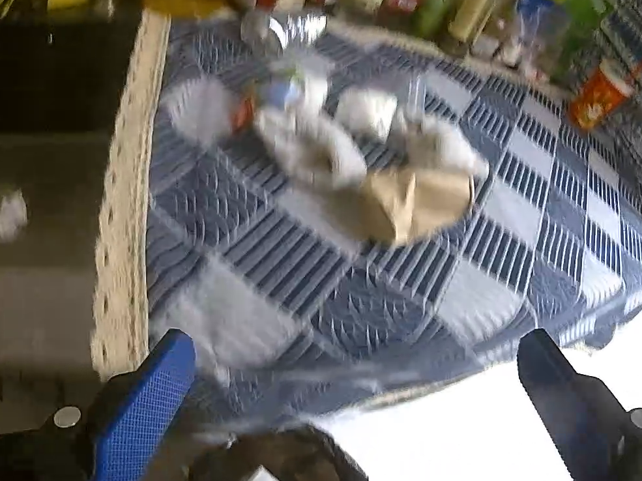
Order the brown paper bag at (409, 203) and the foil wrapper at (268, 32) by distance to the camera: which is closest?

the brown paper bag

